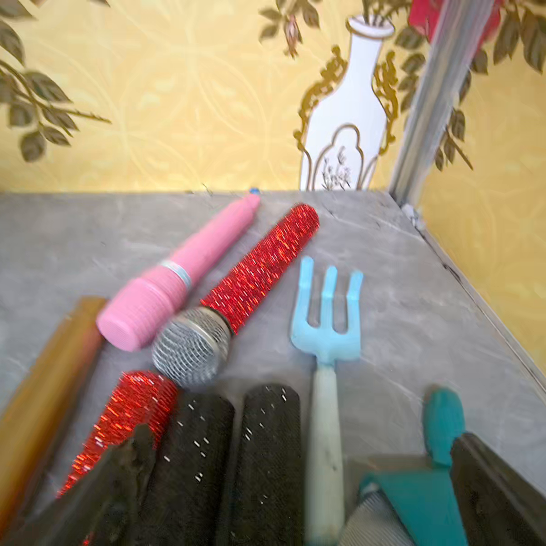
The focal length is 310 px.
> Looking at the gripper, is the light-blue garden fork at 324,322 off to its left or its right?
Right.
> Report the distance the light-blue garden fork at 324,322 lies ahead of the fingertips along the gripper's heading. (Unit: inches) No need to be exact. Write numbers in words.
Seven inches.
